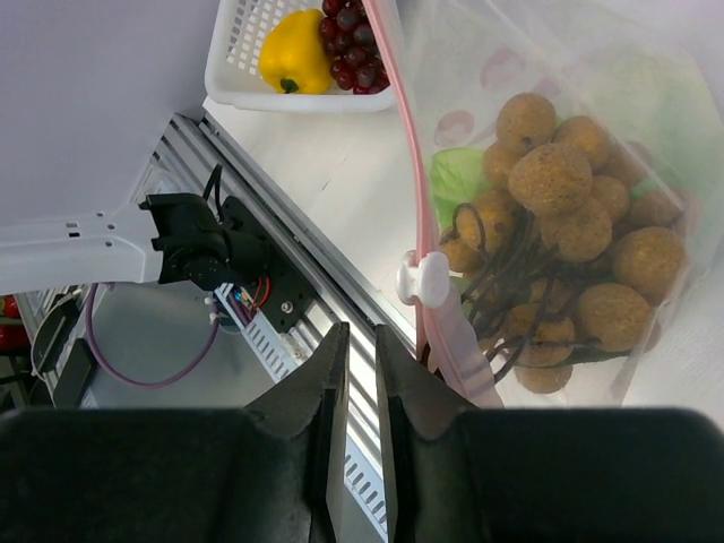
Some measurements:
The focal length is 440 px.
40 in — is the spot at <72, 263> closer than that to the camera? Answer yes or no.

yes

How far does the spot at <291, 214> lie from the point of view of this shot, in inches?

21

Could you estimate how far the spot at <102, 43> is from the camera, in inches?

22

Is the spot at <79, 210> nearer to the point the photo was taken from than the spot at <378, 437>? Answer yes or no.

no

Which is closer to where the photo was taken from, the spot at <287, 32> or the spot at <151, 162>?

spot at <287, 32>

